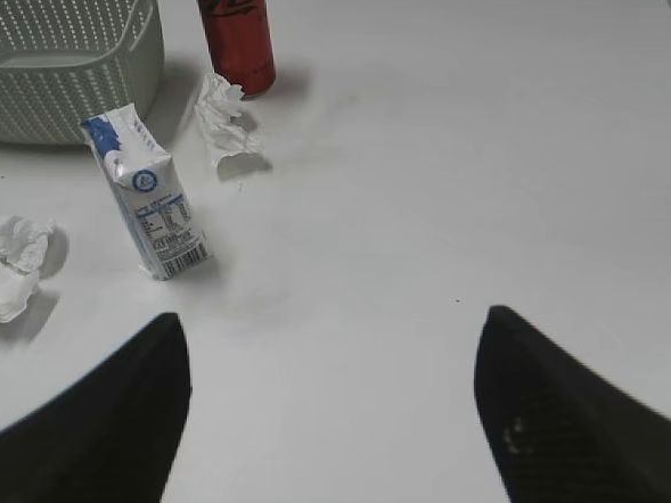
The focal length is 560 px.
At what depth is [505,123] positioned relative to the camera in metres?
0.49

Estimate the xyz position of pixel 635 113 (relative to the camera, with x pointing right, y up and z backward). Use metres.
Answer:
(0.265, 0.123, -0.494)

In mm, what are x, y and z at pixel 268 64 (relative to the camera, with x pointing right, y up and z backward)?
(-62, 173, -513)

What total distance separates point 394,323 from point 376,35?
0.33 metres

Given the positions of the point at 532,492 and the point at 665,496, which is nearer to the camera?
the point at 665,496

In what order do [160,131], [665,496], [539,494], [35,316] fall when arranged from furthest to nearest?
[160,131] > [35,316] > [539,494] > [665,496]

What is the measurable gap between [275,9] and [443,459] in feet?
1.62

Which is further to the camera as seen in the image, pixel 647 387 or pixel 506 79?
pixel 506 79

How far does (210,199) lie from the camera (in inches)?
18.01

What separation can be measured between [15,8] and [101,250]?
0.952 feet

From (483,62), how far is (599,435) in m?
0.53

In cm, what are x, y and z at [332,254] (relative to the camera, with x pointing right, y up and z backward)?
(-0.3, -0.2, -42.0)

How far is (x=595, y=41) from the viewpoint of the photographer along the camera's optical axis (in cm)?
55.4

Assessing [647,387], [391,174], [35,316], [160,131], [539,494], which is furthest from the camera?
[160,131]

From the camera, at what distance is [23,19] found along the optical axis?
55.0cm

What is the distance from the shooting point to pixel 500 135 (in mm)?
485

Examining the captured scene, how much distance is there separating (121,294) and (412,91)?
31.4 centimetres

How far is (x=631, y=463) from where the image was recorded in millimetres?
68

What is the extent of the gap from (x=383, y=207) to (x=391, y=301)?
0.283 feet

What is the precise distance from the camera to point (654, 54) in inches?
21.26

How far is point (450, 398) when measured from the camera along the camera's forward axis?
353 mm

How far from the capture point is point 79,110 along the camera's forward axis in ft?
1.43

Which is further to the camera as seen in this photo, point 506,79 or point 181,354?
point 506,79
